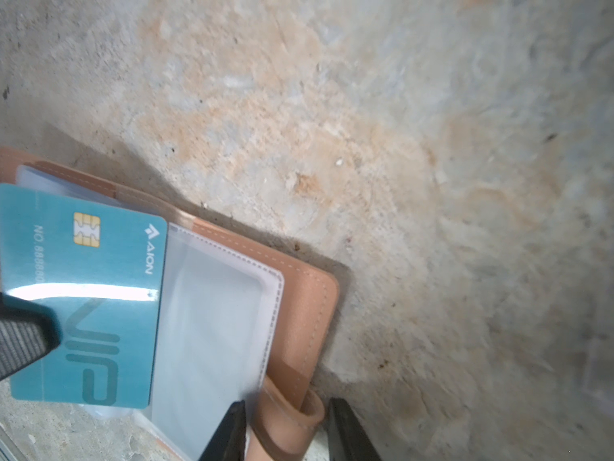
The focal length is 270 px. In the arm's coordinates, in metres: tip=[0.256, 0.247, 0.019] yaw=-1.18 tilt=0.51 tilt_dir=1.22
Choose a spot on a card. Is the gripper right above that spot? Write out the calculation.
Card: at (81, 302)
Where the gripper would land: (290, 412)
Gap right in the image ≈ -0.089 m
Gap up in the image ≈ 0.030 m
Image right, in the arm's axes = (cos(yaw), sin(yaw)) = (cos(-1.18), sin(-1.18)) = (0.381, -0.925)
Image up, in the arm's axes = (-sin(yaw), cos(yaw)) = (0.925, 0.381)
Move = gap right · image right + gap up · image up = -0.089 · (0.381, -0.925) + 0.030 · (0.925, 0.381) = (-0.006, 0.094) m
New position = tip + move = (0.256, 0.247) + (-0.006, 0.094) = (0.250, 0.341) m
Distance to move = √((-0.006)² + 0.094²) = 0.094 m
Lined up (within 0.02 m)? 0.094 ≥ 0.02, so no
